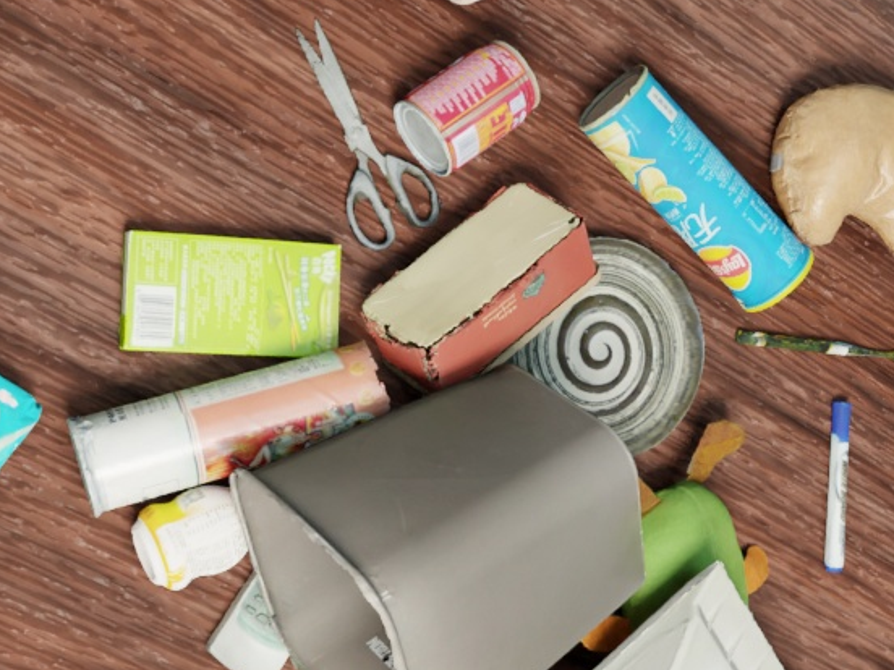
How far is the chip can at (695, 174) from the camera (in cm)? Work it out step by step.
Opposite edges: (604, 87), (789, 294)
Actual size parallel to the image plane ≈ 22.2 cm
Size in the image = √((789 - 604)² + (294 - 87)²) = 278 px
Focal length ≈ 1490 px
Distance from the camera = focal length × actual size / size in the image = 1490 × 22.2 / 278 = 119.0 cm
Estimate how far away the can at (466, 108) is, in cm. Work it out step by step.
Opposite edges: (407, 147), (529, 65)
Actual size parallel to the image plane ≈ 11.0 cm
Size in the image = √((529 - 407)² + (147 - 65)²) = 147 px
Distance from the camera = focal length × actual size / size in the image = 1490 × 11.0 / 147 = 111.5 cm
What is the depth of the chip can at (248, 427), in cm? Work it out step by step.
Opposite edges: (80, 469), (382, 382)
Actual size parallel to the image plane ≈ 22.0 cm
Size in the image = √((382 - 80)² + (469 - 382)²) = 314 px
Distance from the camera = focal length × actual size / size in the image = 1490 × 22.0 / 314 = 104.4 cm
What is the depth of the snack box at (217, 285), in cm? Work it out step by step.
Opposite edges: (123, 289), (339, 299)
Actual size parallel to the image plane ≈ 15.6 cm
Size in the image = √((339 - 123)² + (299 - 289)²) = 216 px
Distance from the camera = focal length × actual size / size in the image = 1490 × 15.6 / 216 = 107.6 cm
